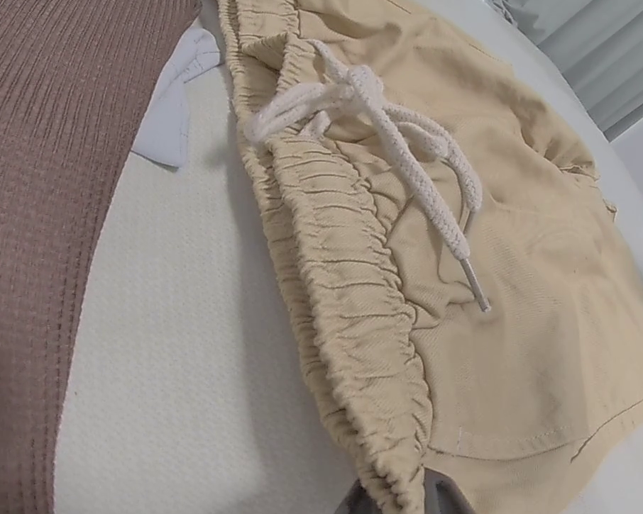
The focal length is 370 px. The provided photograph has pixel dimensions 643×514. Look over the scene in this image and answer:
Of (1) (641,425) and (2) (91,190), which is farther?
(1) (641,425)

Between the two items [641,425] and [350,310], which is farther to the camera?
[641,425]

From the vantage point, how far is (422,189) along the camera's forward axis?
4.65 inches

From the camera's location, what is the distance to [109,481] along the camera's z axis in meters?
0.068

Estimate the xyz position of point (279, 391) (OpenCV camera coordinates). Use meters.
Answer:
(-0.012, 0.037, 0.098)

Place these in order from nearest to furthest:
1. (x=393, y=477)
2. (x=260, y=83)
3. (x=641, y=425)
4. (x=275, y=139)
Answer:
(x=393, y=477)
(x=275, y=139)
(x=260, y=83)
(x=641, y=425)

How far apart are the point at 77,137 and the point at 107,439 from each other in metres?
0.070

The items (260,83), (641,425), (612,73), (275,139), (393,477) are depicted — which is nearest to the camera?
(393,477)

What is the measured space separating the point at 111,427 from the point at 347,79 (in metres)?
0.122

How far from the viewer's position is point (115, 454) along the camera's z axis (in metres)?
0.072

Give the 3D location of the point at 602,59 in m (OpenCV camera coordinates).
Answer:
(1.252, -0.966, 1.288)

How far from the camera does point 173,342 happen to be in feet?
0.300

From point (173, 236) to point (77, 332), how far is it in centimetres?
3.8

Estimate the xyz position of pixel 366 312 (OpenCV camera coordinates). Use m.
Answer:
(0.012, 0.015, 0.097)

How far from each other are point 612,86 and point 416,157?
2064 mm

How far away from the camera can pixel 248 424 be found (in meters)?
0.089

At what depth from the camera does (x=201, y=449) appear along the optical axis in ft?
0.265

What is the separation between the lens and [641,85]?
1.362 metres

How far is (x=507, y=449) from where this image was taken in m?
0.110

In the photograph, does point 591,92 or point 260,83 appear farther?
point 591,92

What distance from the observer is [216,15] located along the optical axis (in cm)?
17.6

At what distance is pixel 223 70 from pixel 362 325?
0.430 feet

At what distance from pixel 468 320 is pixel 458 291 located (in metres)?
0.012
